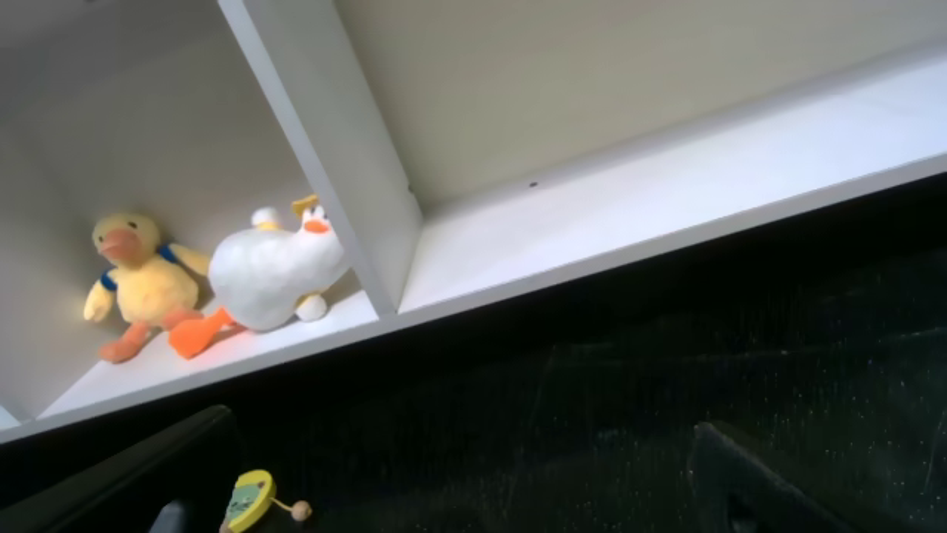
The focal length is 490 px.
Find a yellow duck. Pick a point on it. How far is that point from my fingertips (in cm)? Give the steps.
Where the fingertips would meet: at (472, 420), depth ≈ 9.9 cm
Yellow duck: at (153, 287), depth ≈ 42.5 cm
Forward = object depth − fingertip depth = 42.5 − 9.9 = 32.6 cm
Right of the fingertips ≈ -28.1 cm
Down from the fingertips ≈ -1.6 cm
Total distance = √(forward² + right² + down²) = √(32.6² + (-28.1)² + (-1.6)²) = 43.1 cm
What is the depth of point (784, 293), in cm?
33.4
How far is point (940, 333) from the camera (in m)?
0.269
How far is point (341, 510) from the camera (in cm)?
31.5
